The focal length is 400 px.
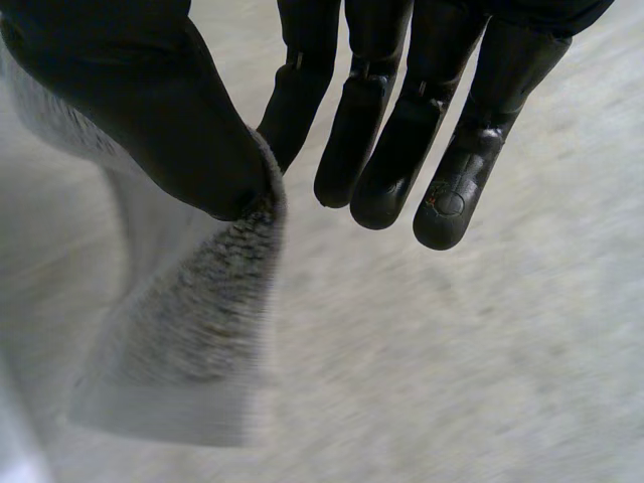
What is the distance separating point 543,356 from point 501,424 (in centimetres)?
10.6

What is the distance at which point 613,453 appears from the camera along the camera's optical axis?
501 millimetres

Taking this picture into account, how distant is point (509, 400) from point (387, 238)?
26.5 centimetres

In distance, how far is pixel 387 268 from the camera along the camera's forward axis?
21.70 inches

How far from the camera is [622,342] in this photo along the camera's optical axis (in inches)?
20.74

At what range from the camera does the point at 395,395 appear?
51.6 centimetres

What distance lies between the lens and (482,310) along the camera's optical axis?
53.8 centimetres

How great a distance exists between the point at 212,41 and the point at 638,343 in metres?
0.755

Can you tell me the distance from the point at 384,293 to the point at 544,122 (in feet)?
1.156

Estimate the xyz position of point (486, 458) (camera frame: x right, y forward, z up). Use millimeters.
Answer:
(214, 500, -280)

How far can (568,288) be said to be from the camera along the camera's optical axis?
54.1 cm

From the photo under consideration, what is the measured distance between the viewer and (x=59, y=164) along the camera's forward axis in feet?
1.921

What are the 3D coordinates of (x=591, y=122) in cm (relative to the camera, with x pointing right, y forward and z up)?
(40.6, 58.4, 17.3)

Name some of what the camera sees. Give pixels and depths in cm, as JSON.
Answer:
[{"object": "grey-beige carpeted floor", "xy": [484, 353], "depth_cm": 52.7}]

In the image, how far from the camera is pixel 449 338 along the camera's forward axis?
20.90 inches
